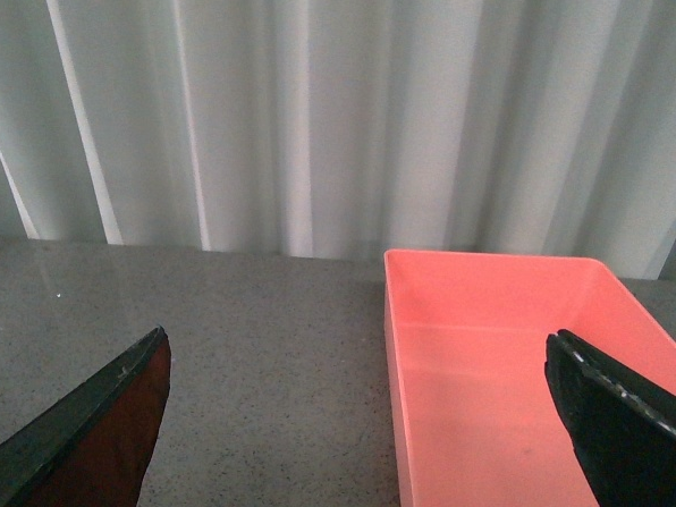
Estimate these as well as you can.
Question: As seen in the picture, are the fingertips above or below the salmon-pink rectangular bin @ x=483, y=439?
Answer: above

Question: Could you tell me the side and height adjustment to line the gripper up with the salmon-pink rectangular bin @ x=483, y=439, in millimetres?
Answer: right by 150 millimetres, down by 300 millimetres

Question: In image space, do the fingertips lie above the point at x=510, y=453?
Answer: yes

